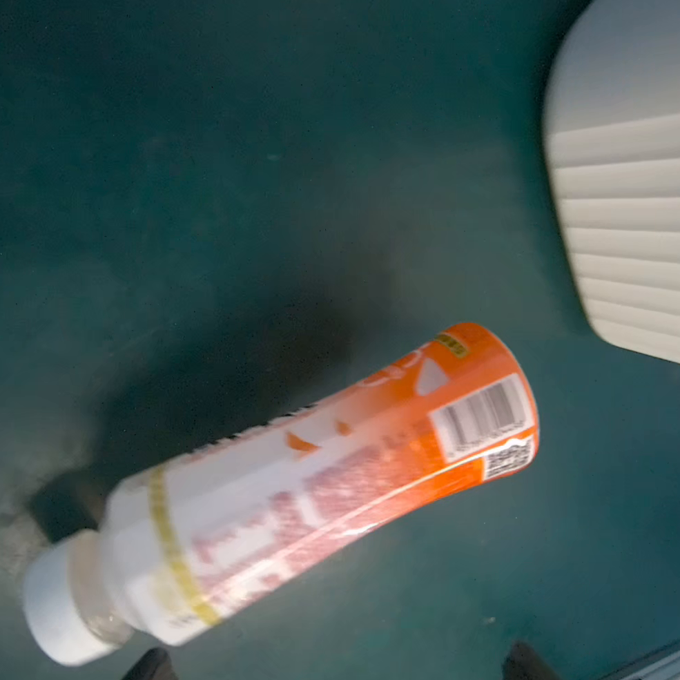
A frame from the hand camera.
What's the left-right separation from the fingertips to the orange-and-white bottle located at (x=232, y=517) in cm? left: 3.4 cm
how far do I still have to push forward to be even with the orange-and-white bottle
(Unit: cm) 5.2 cm
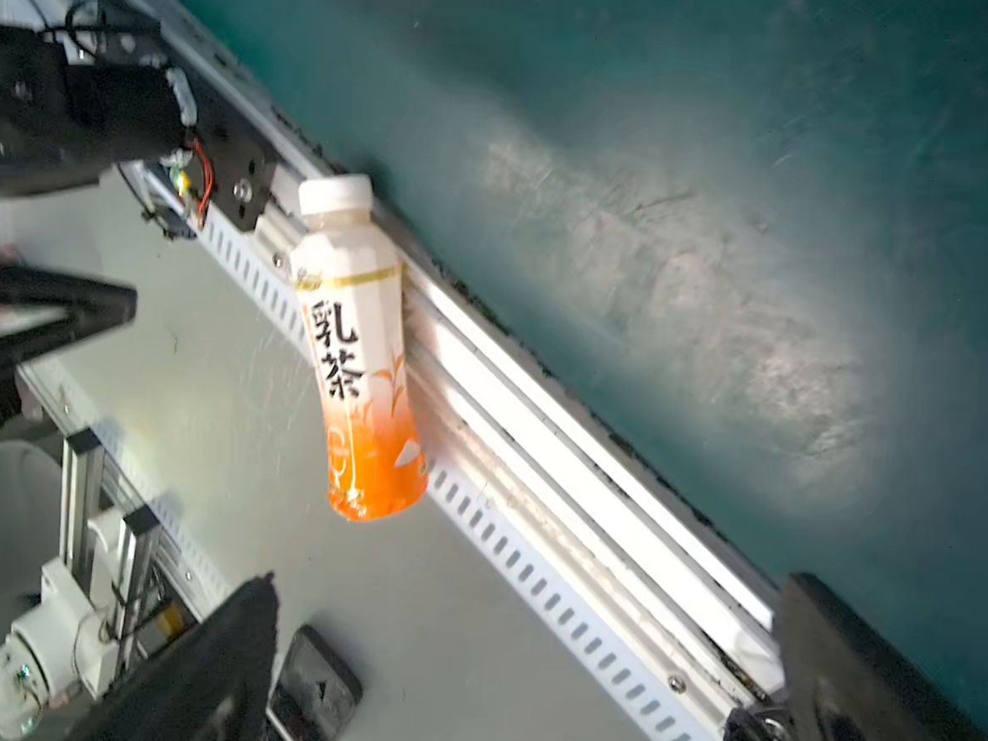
What's the left-right separation from the fingertips to the orange-and-white bottle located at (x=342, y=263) in cm? left: 9.4 cm
how far do I still have to push forward to be even with the orange-and-white bottle
(Unit: cm) 21.8 cm
